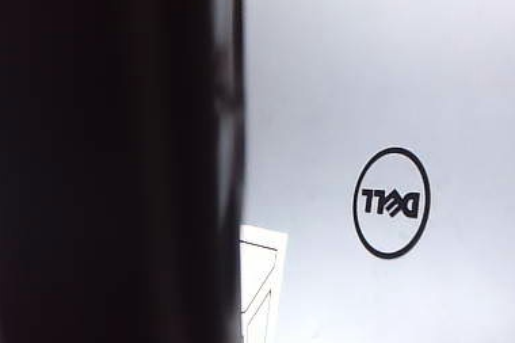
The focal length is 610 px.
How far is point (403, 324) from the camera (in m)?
0.206
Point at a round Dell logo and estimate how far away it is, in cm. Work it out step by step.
Pixel: (390, 193)
Opposite edges: (391, 148), (391, 258)
Size in the image = 258 - 148 = 110 px
Actual size ≈ 3.9 cm
Distance from the camera = focal length × actual size / size in the image = 610 × 3.9 / 110 = 21.6 cm
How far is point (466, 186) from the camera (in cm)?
19.1
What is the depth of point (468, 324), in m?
0.183
